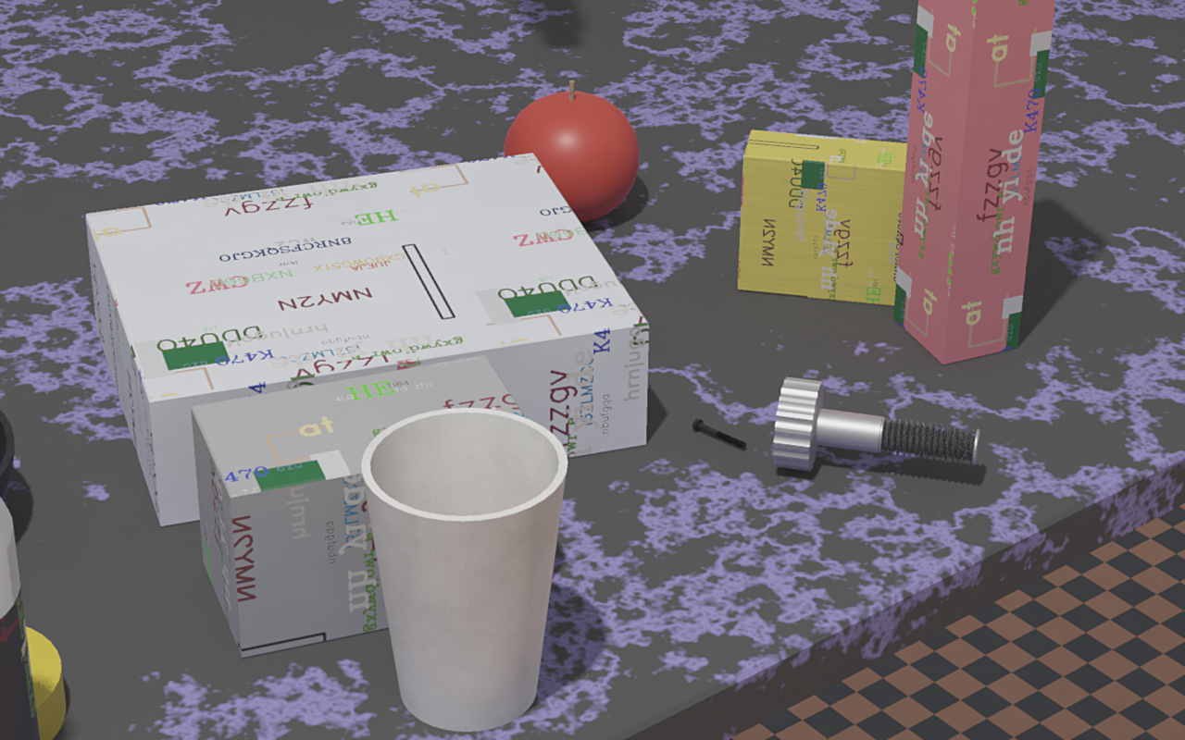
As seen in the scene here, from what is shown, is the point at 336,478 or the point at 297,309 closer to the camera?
the point at 336,478

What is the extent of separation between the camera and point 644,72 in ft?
4.82

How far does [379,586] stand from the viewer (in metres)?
1.02

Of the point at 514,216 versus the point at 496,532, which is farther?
the point at 514,216

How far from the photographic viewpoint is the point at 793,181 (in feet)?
4.01

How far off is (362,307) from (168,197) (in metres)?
0.25

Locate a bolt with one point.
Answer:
(702, 426)

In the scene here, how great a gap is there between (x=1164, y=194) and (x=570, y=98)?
31.1 centimetres

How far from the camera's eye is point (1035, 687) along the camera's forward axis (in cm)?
248.8

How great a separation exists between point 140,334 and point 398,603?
21.3cm

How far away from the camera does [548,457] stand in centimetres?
96.0

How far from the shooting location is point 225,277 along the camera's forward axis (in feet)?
3.74

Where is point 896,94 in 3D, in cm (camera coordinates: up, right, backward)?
(15.1, 16.7, -144.7)

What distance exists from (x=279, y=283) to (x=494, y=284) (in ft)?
0.30

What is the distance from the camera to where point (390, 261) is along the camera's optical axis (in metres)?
1.15

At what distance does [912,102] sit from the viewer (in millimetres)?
1178

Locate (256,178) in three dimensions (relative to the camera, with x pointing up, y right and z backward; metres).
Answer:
(0.098, -0.172, -1.355)

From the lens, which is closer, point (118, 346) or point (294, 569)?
point (294, 569)
